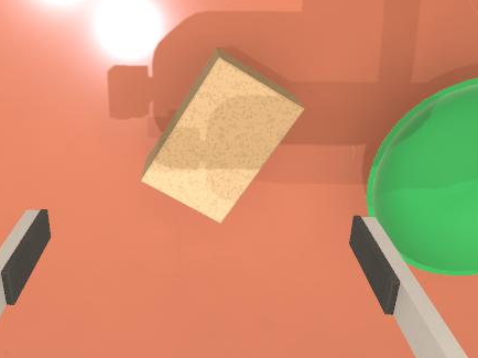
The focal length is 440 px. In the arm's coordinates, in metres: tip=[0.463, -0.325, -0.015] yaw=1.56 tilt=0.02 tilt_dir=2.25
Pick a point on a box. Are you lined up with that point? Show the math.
Box: at (220, 137)
Going straight down, the gripper lands at: (197, 145)
Error right in the image: about 0.011 m
Error up in the image: about 0.004 m
Image right, in the arm's axes = (cos(yaw), sin(yaw)) = (cos(1.56), sin(1.56)) = (0.011, 1.000)
Image up, in the arm's axes = (-sin(yaw), cos(yaw)) = (-1.000, 0.011)
Move = error right * image right + error up * image up = 0.011 * (0.011, 1.000) + 0.004 * (-1.000, 0.011) = (-0.004, 0.011) m
Target = tip + move = (0.463, -0.325) + (-0.004, 0.011) = (0.459, -0.314) m
Distance to move = sqrt((-0.004)^2 + 0.011^2) = 0.012 m
Lined up (within 0.02 m)? 0.012 < 0.02, so yes
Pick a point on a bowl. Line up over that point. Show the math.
Bowl: at (464, 177)
Going straight down, the gripper lands at: (197, 145)
Error right in the image: about 0.144 m
Error up in the image: about -0.026 m
Image right, in the arm's axes = (cos(yaw), sin(yaw)) = (cos(1.56), sin(1.56)) = (0.011, 1.000)
Image up, in the arm's axes = (-sin(yaw), cos(yaw)) = (-1.000, 0.011)
Move = error right * image right + error up * image up = 0.144 * (0.011, 1.000) + (-0.026) * (-1.000, 0.011) = (0.028, 0.144) m
Target = tip + move = (0.463, -0.325) + (0.028, 0.144) = (0.491, -0.181) m
Distance to move = sqrt(0.028^2 + 0.144^2) = 0.147 m
Lined up before moving (within 0.02 m)? 0.147 >= 0.02, so no
